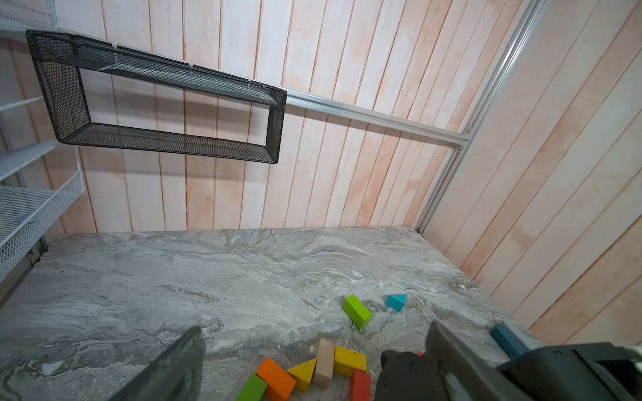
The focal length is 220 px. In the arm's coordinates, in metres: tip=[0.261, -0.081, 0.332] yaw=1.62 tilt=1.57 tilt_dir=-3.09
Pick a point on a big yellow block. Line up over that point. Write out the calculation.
Big yellow block: pixel (348, 360)
Going straight down, the gripper lands: below the image
Offset right in the image: about 0.122 m
Offset up in the image: about 0.171 m
Image right, in the arm's axes = (cos(yaw), sin(yaw)) = (cos(1.62), sin(1.62)) = (-0.049, 0.999)
Image up, in the arm's axes = (-sin(yaw), cos(yaw)) = (-0.999, -0.049)
Move = offset right * image right + offset up * image up = 0.122 * (-0.049, 0.999) + 0.171 * (-0.999, -0.049) = (-0.177, 0.113) m
Goal = tip + move = (0.261, -0.081) + (-0.177, 0.113) = (0.084, 0.032) m
Length of the move = sqrt((-0.177)^2 + 0.113^2) = 0.210 m
Lined up before the move (within 0.02 m)? 0.210 >= 0.02, so no
